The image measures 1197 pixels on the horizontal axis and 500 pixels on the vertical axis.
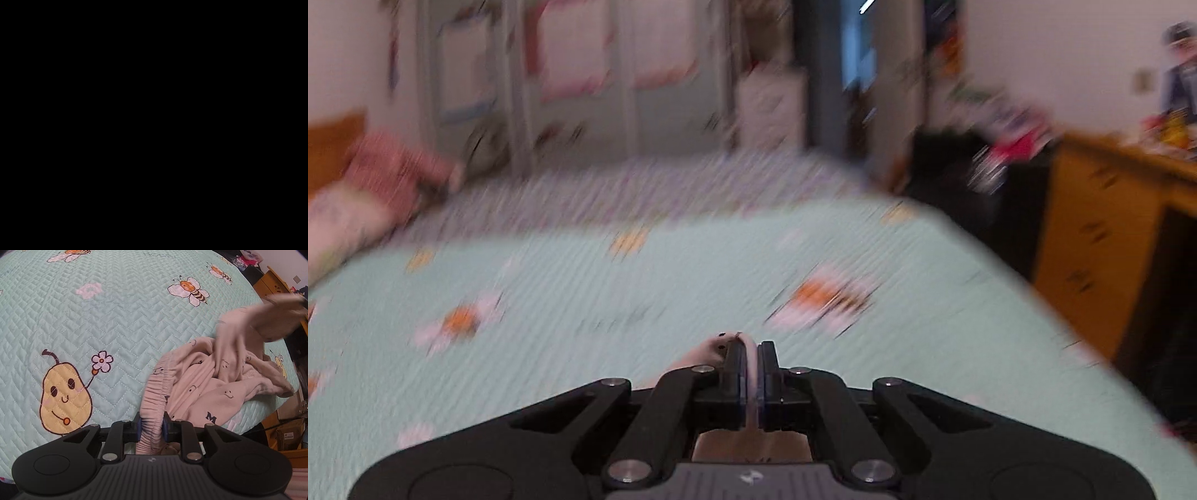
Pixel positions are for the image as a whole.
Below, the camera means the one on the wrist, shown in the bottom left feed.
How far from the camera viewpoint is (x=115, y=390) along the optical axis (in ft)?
0.566

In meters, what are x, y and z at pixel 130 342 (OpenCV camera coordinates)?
(-0.029, -0.055, 0.201)

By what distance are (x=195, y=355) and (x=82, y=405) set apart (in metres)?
0.160

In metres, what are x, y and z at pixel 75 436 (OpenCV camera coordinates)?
(-0.048, 0.036, 0.077)

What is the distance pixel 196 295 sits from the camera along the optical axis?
293 mm

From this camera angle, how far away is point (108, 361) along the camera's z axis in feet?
0.601

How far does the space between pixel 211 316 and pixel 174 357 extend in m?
0.192

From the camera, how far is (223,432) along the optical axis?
3.13 inches

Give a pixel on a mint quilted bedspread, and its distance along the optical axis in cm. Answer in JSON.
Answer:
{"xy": [119, 330], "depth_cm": 20.3}

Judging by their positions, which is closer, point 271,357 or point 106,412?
point 106,412

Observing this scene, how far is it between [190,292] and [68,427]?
1.178 feet

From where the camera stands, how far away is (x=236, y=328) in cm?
20.0

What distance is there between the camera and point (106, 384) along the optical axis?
0.564 ft

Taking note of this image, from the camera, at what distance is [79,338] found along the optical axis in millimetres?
181

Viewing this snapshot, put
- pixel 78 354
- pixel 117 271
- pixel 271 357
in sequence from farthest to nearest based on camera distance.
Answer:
pixel 271 357
pixel 117 271
pixel 78 354

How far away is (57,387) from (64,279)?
0.245 m

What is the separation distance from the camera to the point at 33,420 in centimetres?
12.7

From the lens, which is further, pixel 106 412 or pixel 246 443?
pixel 106 412
